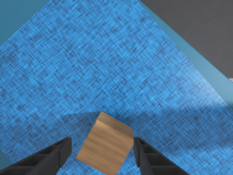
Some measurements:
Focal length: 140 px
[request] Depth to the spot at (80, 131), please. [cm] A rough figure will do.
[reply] 22 centimetres or so.
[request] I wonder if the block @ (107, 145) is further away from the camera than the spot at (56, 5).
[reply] No.
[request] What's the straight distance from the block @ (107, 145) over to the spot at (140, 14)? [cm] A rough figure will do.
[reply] 19 centimetres
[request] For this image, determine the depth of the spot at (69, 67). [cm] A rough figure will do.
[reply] Its depth is about 21 centimetres.
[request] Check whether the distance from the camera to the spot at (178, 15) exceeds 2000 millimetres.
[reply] No.
